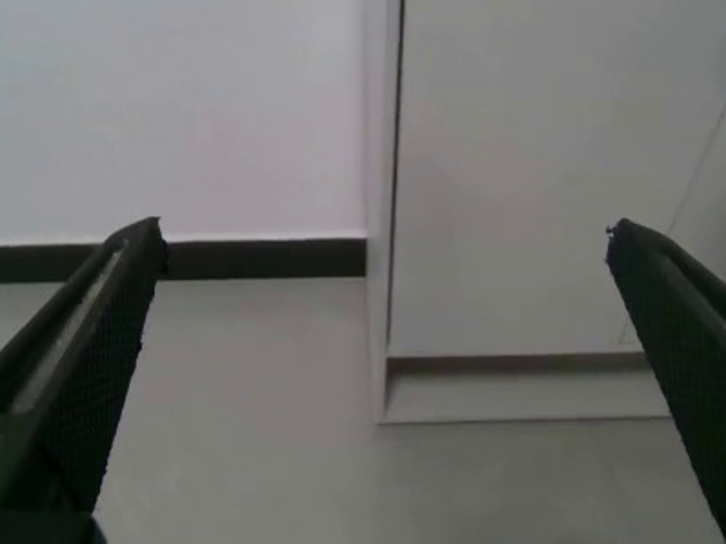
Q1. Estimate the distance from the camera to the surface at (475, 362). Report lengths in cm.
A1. 66.0 cm

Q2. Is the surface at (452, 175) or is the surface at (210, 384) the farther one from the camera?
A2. the surface at (210, 384)

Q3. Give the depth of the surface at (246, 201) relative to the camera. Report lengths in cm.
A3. 69.8 cm

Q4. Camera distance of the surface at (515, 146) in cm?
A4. 40.2 cm

